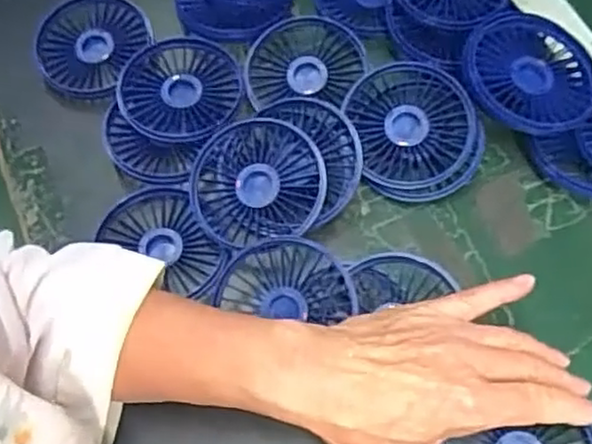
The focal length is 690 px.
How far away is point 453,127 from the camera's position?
0.468 metres

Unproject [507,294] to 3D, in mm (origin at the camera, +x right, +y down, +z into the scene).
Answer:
(118, 40, 389)

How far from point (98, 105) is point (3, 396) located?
0.304 metres

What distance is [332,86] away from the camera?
0.508 metres

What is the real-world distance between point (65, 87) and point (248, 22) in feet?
0.472

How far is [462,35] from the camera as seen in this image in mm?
479

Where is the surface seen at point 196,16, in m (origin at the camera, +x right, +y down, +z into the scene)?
(-0.075, -0.155, 0.521)

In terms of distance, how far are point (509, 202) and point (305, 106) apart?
0.492 feet

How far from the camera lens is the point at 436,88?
47.3 centimetres

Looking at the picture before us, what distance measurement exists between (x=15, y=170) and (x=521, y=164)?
0.358 meters

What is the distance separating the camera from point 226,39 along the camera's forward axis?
509 millimetres

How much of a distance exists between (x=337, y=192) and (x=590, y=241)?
16.6 cm

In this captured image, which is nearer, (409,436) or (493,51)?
(409,436)

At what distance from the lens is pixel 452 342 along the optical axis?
1.193 ft

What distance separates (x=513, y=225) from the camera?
0.458 metres

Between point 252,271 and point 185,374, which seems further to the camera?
point 252,271

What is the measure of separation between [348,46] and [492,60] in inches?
4.23

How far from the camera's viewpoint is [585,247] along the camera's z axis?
0.448m

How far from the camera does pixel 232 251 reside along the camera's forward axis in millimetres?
439

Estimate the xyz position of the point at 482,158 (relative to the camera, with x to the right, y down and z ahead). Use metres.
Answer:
(0.127, -0.043, 0.474)

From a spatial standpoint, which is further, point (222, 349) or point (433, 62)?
point (433, 62)
